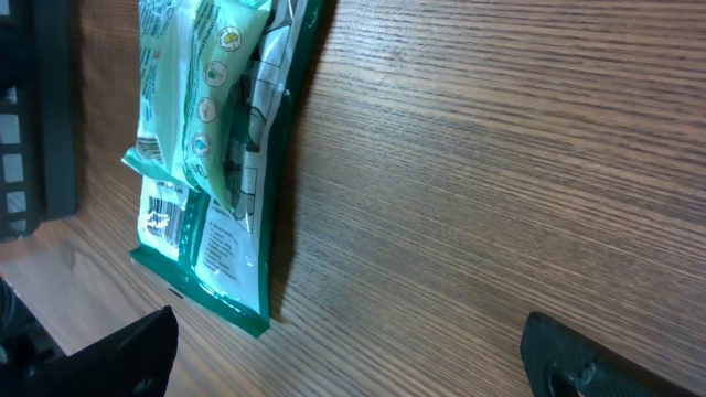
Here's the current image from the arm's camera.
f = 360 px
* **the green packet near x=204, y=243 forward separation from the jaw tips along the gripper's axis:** 13.9 cm
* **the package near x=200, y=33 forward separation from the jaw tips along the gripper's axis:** 12.6 cm
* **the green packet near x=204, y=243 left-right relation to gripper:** Left
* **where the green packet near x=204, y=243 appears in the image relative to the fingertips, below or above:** Above
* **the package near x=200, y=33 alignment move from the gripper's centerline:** Left by 7.6 cm, then up by 7.2 cm
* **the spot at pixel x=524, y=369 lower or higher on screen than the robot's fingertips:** Lower
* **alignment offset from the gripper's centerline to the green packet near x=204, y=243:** Left by 10.1 cm, then down by 6.0 cm
